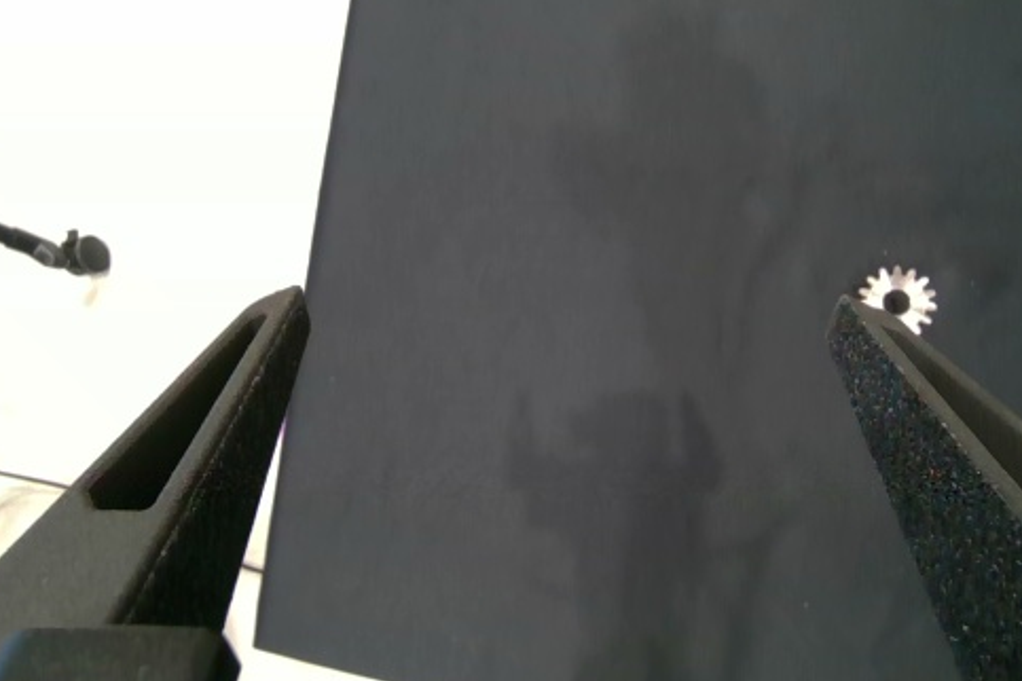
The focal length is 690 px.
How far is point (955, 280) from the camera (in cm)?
41.3
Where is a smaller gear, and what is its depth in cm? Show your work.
Location: (896, 292)
Edges: (871, 275), (931, 311)
Apparent size = √((931 - 871)² + (311 - 275)²) = 70 px
Actual size ≈ 3.9 cm
Depth = focal length · actual size / apparent size = 690 · 3.9 / 70 = 38.4 cm
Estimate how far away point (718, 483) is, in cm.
43.2
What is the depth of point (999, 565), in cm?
8.0
